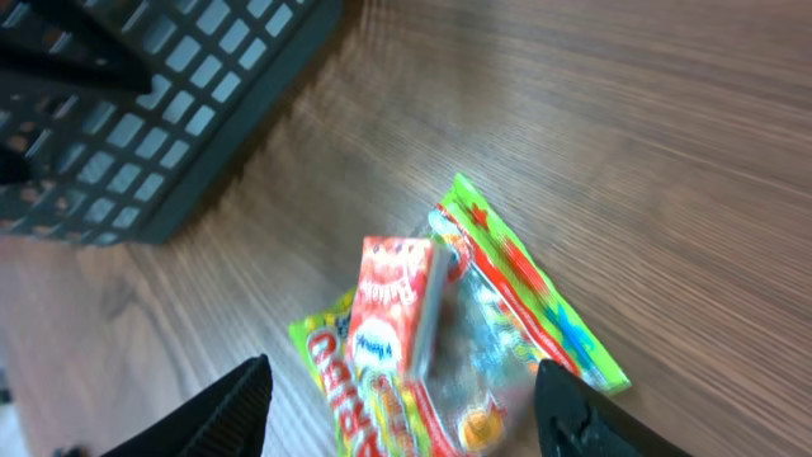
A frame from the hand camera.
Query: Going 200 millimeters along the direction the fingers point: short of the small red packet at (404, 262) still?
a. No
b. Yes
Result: a
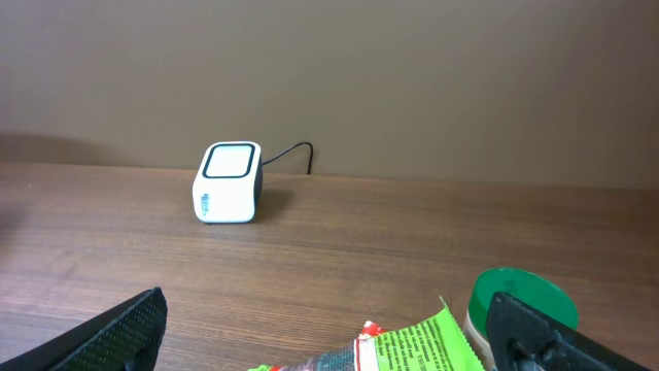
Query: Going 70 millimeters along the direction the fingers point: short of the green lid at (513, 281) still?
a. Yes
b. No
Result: a
